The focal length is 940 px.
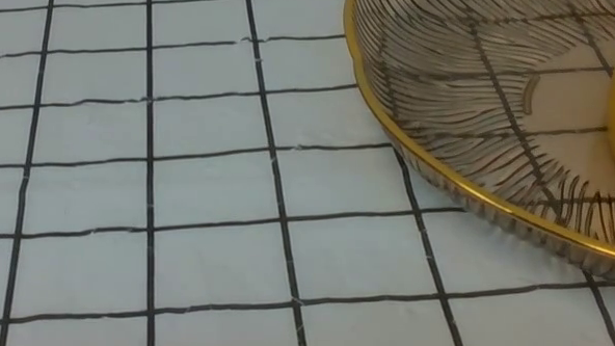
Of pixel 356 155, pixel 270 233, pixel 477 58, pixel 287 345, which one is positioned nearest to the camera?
pixel 287 345

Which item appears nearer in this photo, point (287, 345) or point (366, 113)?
point (287, 345)

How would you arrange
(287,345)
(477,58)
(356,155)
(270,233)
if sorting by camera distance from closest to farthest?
(287,345) < (270,233) < (356,155) < (477,58)

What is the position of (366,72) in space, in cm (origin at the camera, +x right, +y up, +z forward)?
(2.3, 4.0, 37.6)

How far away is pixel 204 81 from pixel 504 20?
14.1 centimetres

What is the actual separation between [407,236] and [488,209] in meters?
0.037

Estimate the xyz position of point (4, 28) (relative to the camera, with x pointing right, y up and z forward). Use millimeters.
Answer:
(-146, 70, 444)

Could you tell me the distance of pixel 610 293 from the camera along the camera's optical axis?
0.332m

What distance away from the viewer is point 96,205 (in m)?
0.354

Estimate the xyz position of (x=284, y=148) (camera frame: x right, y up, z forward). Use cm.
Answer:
(-1.0, 1.0, 38.4)

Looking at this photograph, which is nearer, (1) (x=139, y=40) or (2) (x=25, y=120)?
(2) (x=25, y=120)

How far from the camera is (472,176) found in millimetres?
368

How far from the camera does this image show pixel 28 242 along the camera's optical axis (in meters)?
0.337

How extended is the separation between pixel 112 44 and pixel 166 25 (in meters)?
0.029

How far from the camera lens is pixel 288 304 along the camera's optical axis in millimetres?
322

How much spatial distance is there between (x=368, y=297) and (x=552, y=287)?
2.48 inches

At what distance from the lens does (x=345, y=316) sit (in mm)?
319

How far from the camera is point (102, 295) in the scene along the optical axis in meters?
0.320

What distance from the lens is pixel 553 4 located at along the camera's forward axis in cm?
45.4

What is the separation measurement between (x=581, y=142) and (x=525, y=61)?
0.055 metres

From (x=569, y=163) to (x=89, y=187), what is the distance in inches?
7.33

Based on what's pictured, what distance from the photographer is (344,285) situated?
0.329 metres
